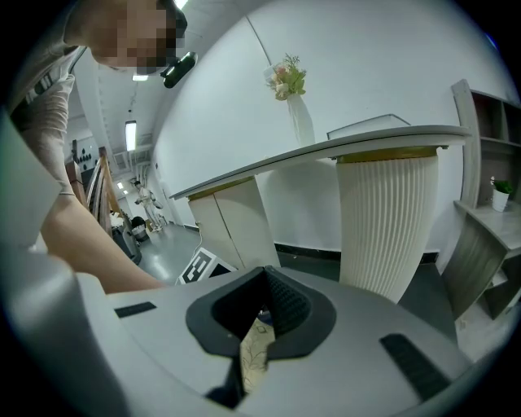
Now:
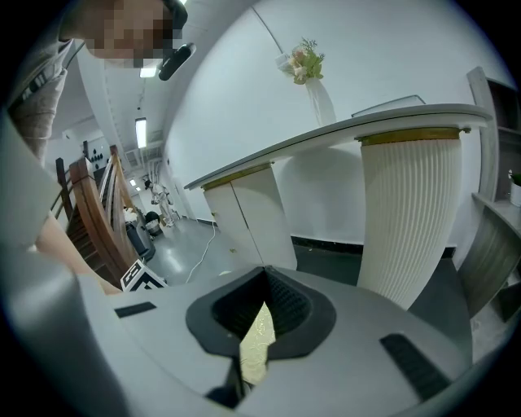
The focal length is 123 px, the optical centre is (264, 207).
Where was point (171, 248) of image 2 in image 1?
[157, 255]
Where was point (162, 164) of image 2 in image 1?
[150, 167]
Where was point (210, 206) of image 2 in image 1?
[194, 216]
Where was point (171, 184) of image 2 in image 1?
[158, 188]
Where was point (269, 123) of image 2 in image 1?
[254, 134]
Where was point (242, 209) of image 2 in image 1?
[225, 220]
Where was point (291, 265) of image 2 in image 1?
hidden
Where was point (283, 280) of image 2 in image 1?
on the gripper
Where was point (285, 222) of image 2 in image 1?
[268, 231]
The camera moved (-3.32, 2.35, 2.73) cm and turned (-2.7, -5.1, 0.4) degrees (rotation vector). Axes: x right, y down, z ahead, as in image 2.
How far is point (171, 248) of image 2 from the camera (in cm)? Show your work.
Same point in image 1: (157, 255)
Lens distortion: too large to triangulate
Depth by eye: about 177.6 cm
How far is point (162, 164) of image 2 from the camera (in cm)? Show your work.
Same point in image 1: (150, 167)
Lens distortion: too large to triangulate
Depth by eye: about 318.2 cm
